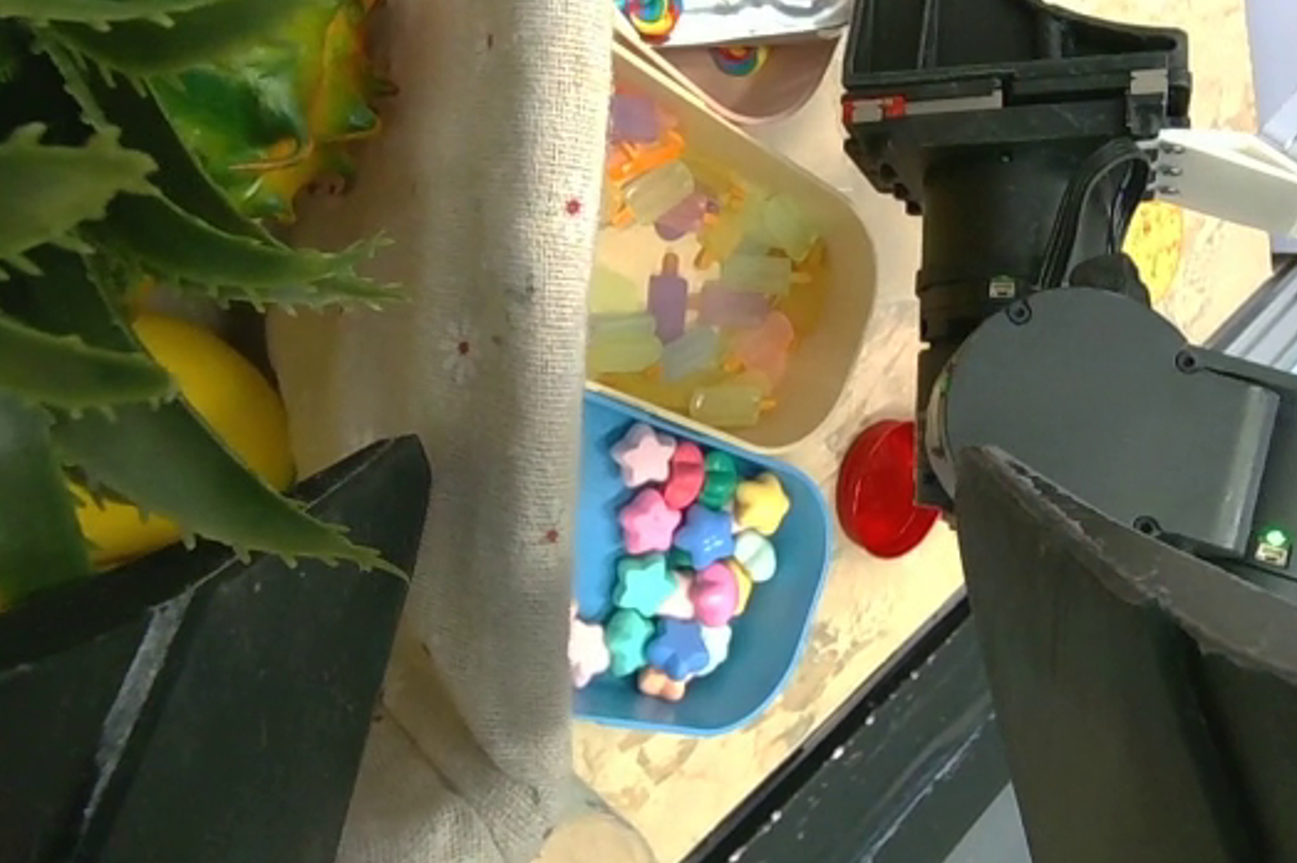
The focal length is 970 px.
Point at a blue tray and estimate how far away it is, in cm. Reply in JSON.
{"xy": [727, 700], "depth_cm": 36.9}
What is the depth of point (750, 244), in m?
0.375
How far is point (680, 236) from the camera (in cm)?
35.8
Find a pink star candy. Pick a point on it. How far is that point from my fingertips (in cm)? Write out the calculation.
Where the fingertips would meet: pixel (686, 460), depth: about 14.8 cm
Pink star candy: pixel (650, 522), depth: about 34.9 cm
Ahead = object depth - fingertip depth = 34.9 - 14.8 = 20.1 cm
Right of the fingertips: about -2.4 cm
Down from the fingertips: about 5.6 cm
Total distance = sqrt(ahead^2 + right^2 + down^2) = sqrt(20.1^2 + (-2.4)^2 + 5.6^2) = 21.0 cm
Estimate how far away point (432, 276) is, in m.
0.146
